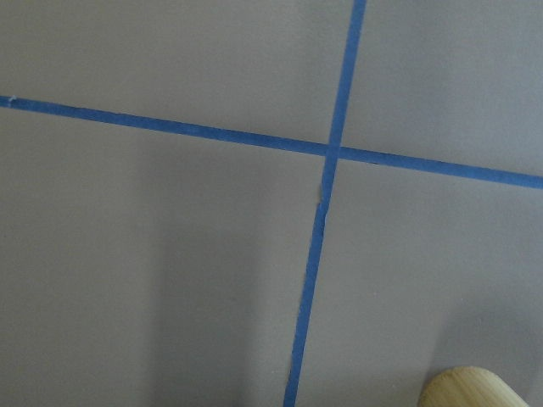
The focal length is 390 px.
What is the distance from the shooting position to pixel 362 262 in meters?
0.330

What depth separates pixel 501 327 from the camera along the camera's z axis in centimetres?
32.5

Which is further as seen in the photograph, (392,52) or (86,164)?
(86,164)

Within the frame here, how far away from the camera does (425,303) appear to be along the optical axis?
1.077 ft

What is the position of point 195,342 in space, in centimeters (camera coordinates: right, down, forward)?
(-6.7, 12.3, 34.3)

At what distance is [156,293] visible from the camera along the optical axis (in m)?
0.343

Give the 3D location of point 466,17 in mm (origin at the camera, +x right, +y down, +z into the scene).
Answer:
(156, -149, 315)

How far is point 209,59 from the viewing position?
0.330 meters

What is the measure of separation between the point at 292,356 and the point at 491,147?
0.791 ft

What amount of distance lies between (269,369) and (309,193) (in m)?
0.156

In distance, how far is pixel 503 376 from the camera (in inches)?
12.84

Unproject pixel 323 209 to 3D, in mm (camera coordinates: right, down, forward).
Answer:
(43, 6, 330)

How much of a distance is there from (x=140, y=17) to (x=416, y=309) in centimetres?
33.9

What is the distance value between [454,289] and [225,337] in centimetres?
19.8

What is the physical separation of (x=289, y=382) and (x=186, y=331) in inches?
3.94

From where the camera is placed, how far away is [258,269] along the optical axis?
0.336m

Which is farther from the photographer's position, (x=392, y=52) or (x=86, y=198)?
(x=86, y=198)

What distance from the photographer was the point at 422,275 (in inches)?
12.89

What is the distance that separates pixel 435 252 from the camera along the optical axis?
1.069ft

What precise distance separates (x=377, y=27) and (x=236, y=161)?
15.9cm
